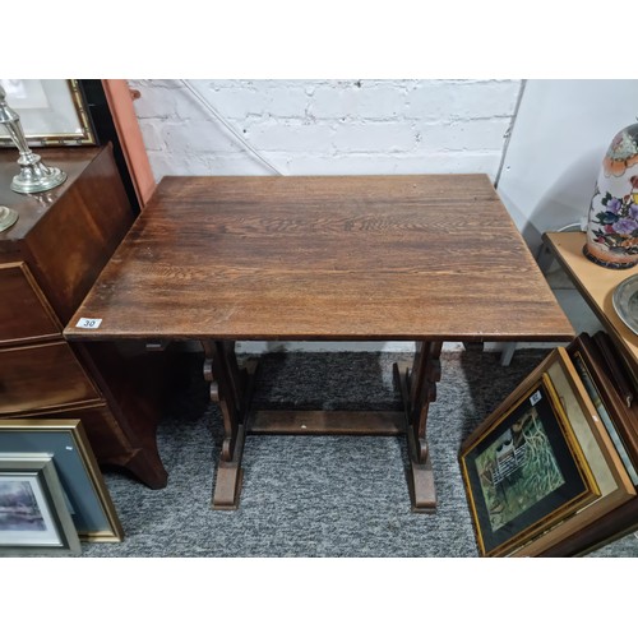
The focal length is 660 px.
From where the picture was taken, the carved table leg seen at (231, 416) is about 2.07 meters away.
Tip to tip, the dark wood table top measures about 1.07 meters.
